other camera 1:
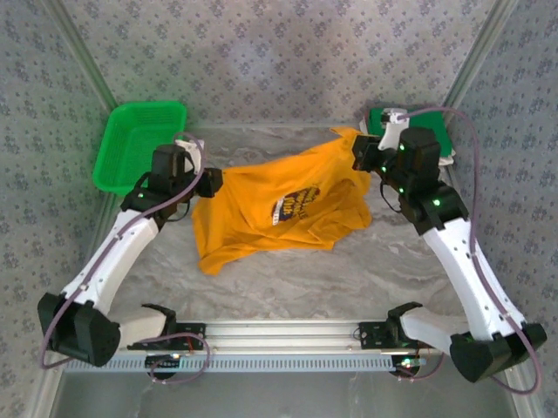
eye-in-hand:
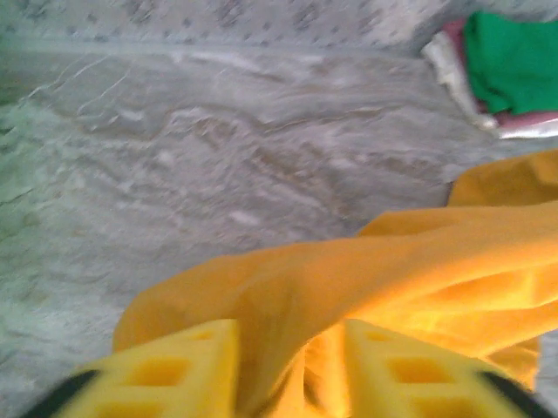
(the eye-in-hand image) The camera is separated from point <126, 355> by 6.9 cm.
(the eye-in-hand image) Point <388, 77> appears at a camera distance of 55.1 cm.
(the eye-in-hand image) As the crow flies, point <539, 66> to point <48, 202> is 71.7 cm.
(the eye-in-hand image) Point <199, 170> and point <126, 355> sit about 32.9 cm from each other.
